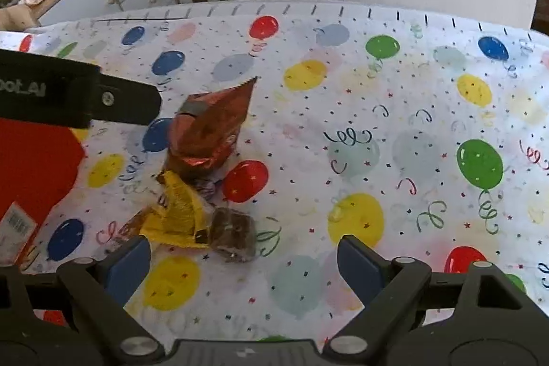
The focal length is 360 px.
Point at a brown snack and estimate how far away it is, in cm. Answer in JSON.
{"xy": [206, 124], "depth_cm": 24.2}
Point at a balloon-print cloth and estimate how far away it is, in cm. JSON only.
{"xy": [448, 141], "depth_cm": 26.4}
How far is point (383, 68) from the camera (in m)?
0.338
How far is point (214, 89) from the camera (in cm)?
37.0
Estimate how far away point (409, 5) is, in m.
0.961
